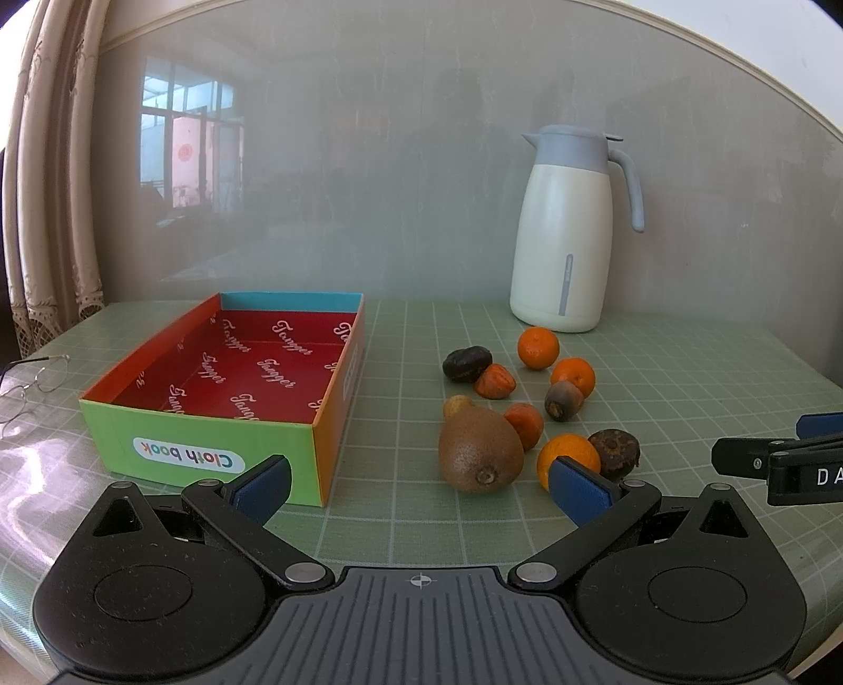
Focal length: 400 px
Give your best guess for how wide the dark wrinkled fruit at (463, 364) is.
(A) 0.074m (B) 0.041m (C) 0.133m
B
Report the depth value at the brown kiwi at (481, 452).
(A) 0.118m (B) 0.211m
B
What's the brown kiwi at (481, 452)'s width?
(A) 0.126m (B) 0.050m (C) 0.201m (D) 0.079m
B
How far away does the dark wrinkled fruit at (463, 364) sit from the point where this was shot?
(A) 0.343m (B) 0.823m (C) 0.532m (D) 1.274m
A
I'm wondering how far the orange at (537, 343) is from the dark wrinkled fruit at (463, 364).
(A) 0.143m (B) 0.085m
B
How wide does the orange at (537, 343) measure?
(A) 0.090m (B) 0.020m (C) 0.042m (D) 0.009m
C
